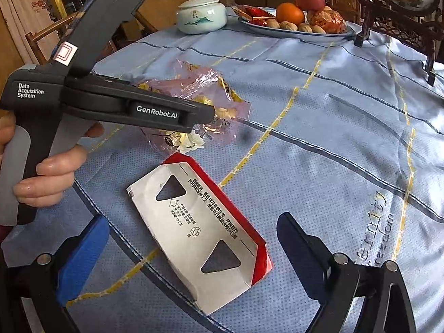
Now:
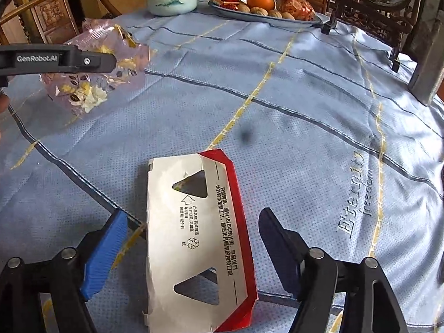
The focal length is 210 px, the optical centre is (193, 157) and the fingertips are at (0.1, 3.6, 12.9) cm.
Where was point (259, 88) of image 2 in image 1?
[280, 118]
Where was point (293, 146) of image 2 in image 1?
[307, 188]
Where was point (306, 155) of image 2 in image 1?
[319, 199]
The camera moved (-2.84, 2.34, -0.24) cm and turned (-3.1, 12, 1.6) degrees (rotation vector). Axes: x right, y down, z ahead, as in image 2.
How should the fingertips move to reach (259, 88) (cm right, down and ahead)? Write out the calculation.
Match in image 1: (280, 118)
Lens distortion: small
Without the rotation = (280, 118) rotated by (3.1, -12, -1.6) degrees = (231, 107)
Disparity in x = 231 - 259 = -28 px
Pixels from centre = 231 - 193 = 38 px
Depth = (focal length × move right - pixels from centre × move ahead) / disparity = (210 × (-2.84) - 38 × (-0.24)) / (-28) = (-596.4 - (-9.12)) / (-28) = -587.28 / (-28) = 21.0 cm
Right of the camera ≈ 7.1 cm
Down from the camera ≈ -7.5 cm
From the fingertips = (right, down, depth) - fingertips = (7.1, -7.5, 21.0) - (0.1, 3.6, 12.9) = (7.0, -11.1, 8.1) cm
Between the fingers? no
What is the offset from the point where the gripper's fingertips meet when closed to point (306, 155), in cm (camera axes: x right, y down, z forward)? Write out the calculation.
Match in image 1: (319, 199)
Lens distortion: too large to triangulate
Depth ≈ 15.8 cm
Right of the camera ≈ 9.4 cm
Down from the camera ≈ -0.1 cm
From the fingertips = (right, down, depth) - fingertips = (9.4, -0.1, 15.8) - (0.1, 3.6, 12.9) = (9.3, -3.7, 2.9) cm
Between the fingers? no
